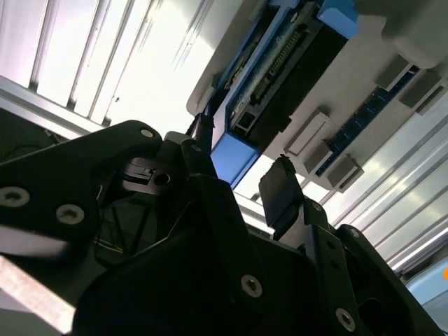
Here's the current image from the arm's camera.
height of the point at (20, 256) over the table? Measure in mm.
It's 247 millimeters up.

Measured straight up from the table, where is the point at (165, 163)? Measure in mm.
Its height is 196 millimeters.

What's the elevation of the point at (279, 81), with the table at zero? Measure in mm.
It's 155 millimeters up.

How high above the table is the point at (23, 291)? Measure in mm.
Its height is 250 millimeters.

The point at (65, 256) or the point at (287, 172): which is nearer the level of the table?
The point at (287, 172) is lower.

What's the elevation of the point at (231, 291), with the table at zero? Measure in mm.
Its height is 249 millimeters.

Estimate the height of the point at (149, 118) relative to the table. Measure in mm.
Its height is 0 millimeters.

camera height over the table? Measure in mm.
The camera is at 286 millimeters.

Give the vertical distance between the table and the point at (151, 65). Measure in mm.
It's 0 millimeters up.

